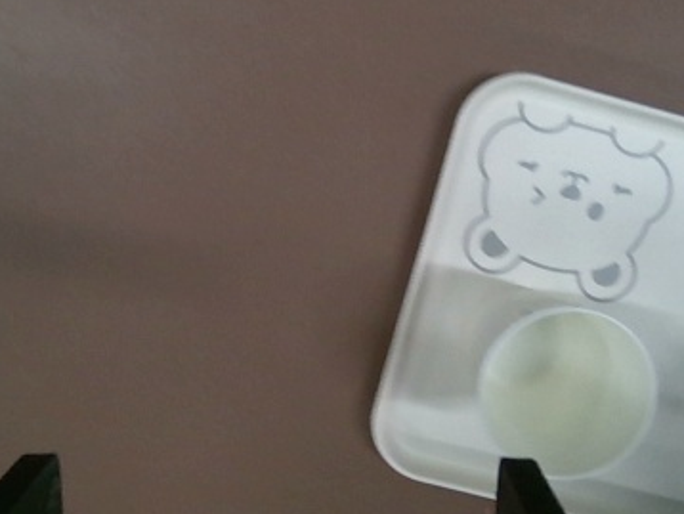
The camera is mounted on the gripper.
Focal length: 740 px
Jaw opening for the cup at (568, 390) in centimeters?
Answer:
about 9.2 centimetres
